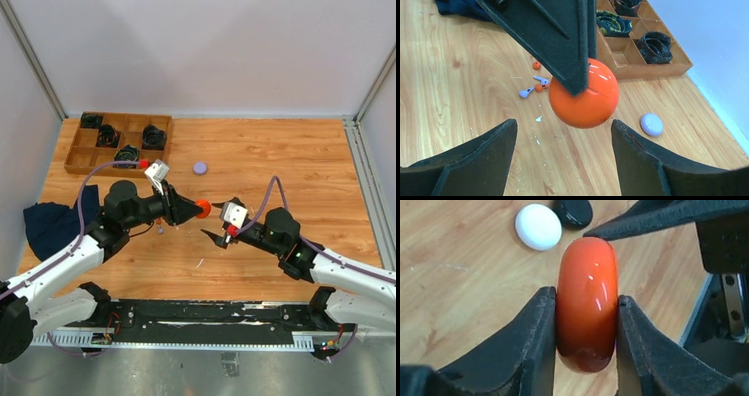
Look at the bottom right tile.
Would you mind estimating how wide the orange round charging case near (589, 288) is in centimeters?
2.0 centimeters

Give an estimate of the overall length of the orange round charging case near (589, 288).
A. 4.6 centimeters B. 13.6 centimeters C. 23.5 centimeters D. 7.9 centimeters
A

